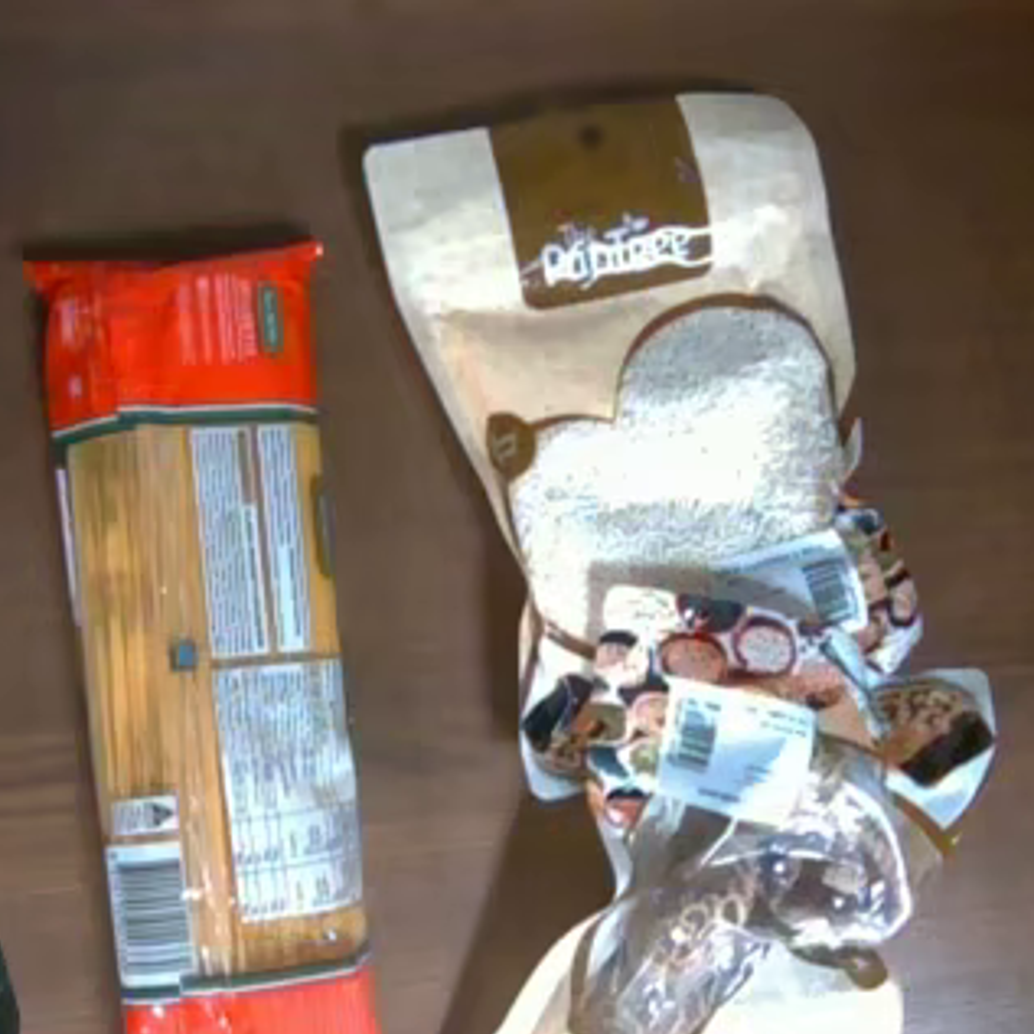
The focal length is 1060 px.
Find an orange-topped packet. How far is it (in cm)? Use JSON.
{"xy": [177, 340], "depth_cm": 34.1}
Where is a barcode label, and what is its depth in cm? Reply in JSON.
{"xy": [148, 911], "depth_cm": 33.0}
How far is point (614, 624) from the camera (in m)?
0.350
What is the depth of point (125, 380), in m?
0.339
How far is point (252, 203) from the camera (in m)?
0.381
